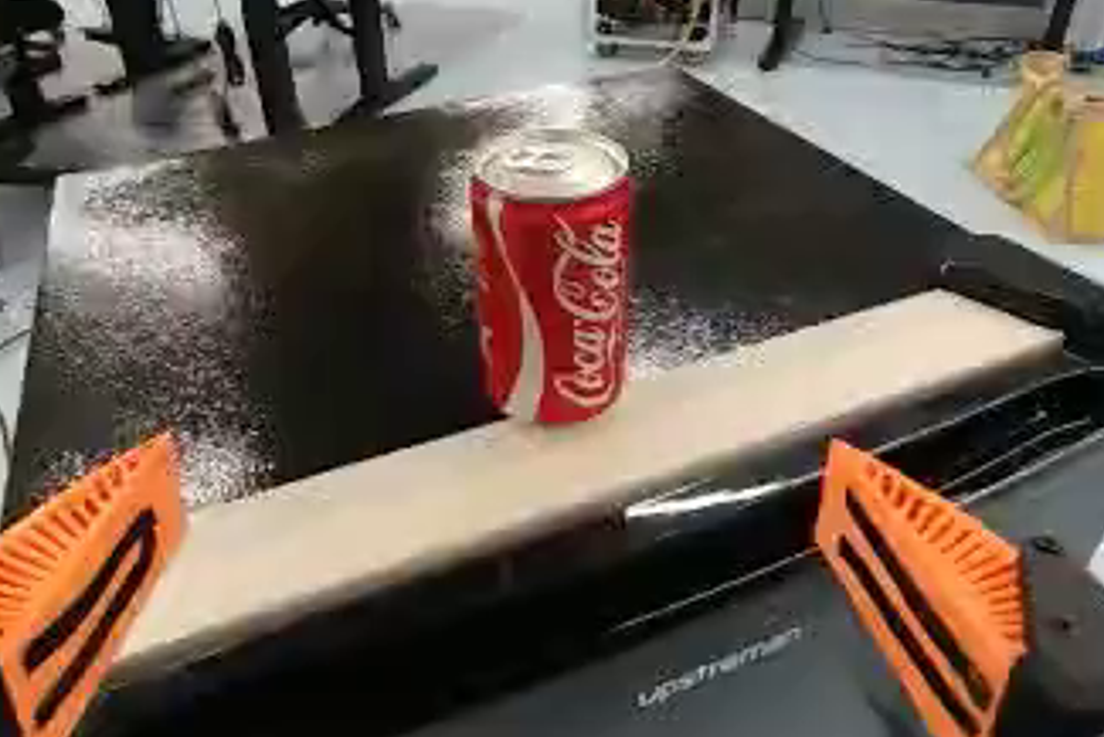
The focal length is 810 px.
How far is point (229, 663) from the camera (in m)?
0.256
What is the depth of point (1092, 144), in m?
1.820
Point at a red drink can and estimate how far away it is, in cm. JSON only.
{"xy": [558, 283], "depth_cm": 27.7}
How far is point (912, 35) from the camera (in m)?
3.110
